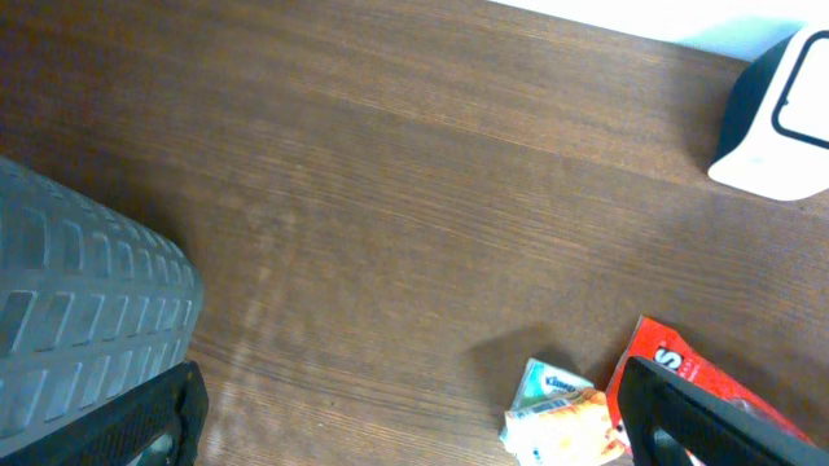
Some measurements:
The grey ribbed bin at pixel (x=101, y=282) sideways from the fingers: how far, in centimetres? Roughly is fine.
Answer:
Best guess: 17 cm to the left.
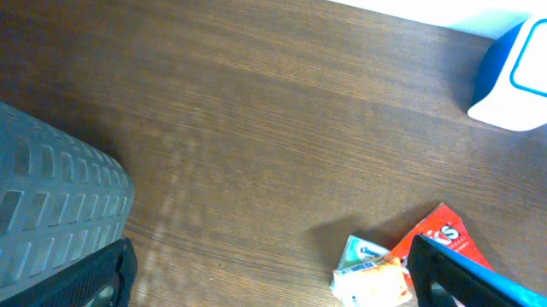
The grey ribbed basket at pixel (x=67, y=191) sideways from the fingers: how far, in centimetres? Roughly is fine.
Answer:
Best guess: 17 cm to the left.
